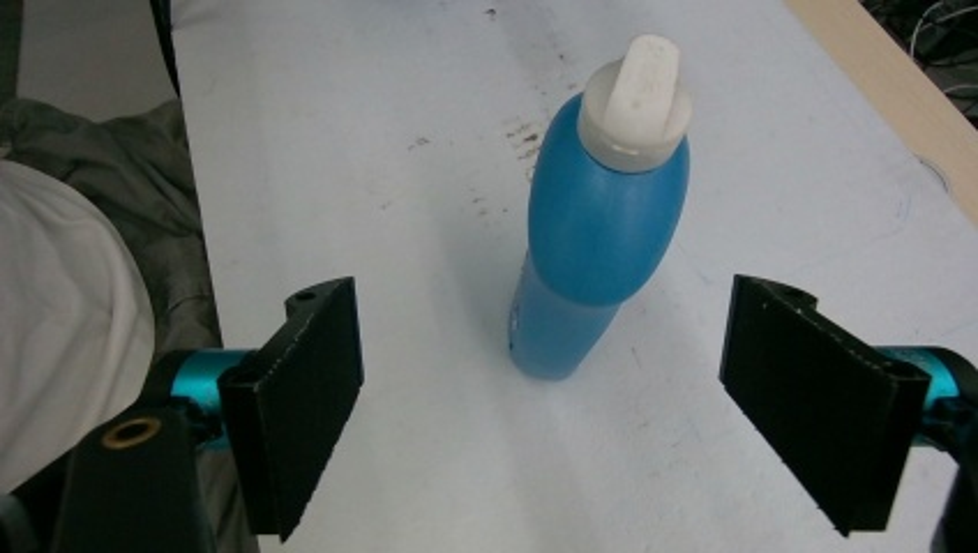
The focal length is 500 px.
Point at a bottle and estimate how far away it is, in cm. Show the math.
Position in the image: (612, 162)
Edge pixels: (530, 195), (676, 220)
Size in the image = √((676 − 530)² + (220 − 195)²) = 148 px
Physical size ≈ 4.8 cm
Depth = focal length × physical size / size in the image = 500 × 4.8 / 148 = 16.2 cm
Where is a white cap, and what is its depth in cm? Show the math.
Position in the image: (637, 109)
Edge pixels: (602, 69), (677, 144)
Size in the image = √((677 − 602)² + (144 − 69)²) = 106 px
Physical size ≈ 3.1 cm
Depth = focal length × physical size / size in the image = 500 × 3.1 / 106 = 14.6 cm
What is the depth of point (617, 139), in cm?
14.1
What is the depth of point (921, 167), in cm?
36.5
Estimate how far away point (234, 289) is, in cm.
32.3
